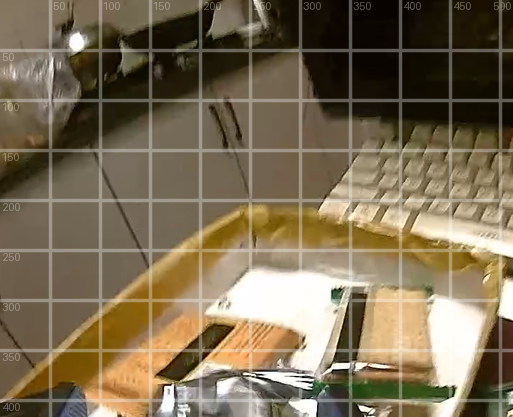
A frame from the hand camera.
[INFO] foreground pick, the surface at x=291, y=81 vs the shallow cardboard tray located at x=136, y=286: The shallow cardboard tray located at x=136, y=286.
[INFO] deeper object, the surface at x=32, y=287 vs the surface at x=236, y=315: The surface at x=32, y=287.
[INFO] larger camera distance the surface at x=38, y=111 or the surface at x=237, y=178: The surface at x=237, y=178.
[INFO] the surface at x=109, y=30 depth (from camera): 1.110 m.
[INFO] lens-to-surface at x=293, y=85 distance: 1.342 m.
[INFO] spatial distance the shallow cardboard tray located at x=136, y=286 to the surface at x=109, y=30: 1.077 m.
